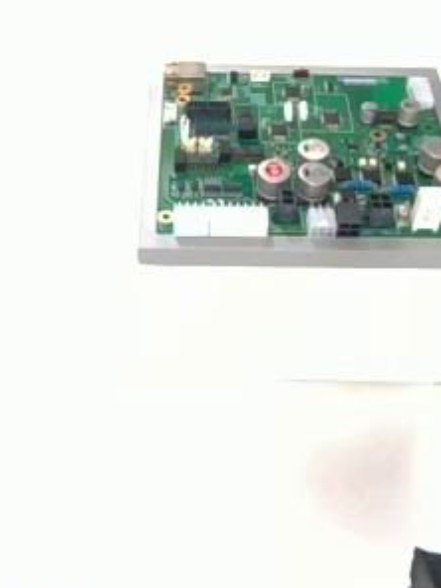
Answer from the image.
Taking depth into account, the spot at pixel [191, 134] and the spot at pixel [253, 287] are 15 cm apart.
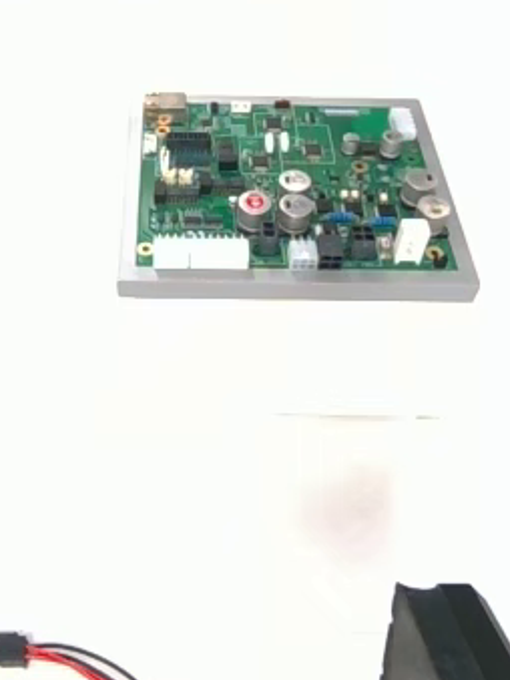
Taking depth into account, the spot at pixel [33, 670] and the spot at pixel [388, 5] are 76 cm apart.
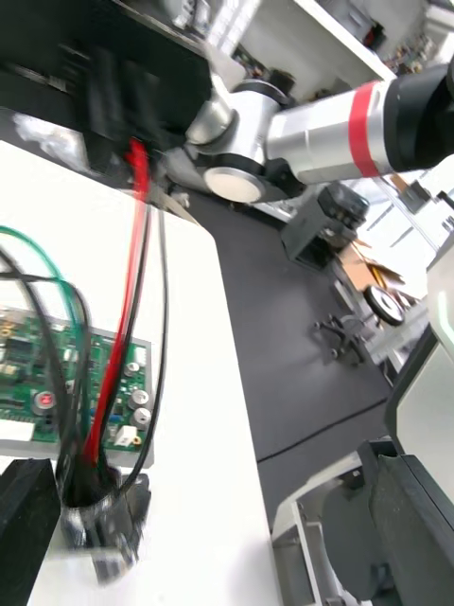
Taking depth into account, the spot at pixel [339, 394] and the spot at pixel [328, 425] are 31 cm apart.
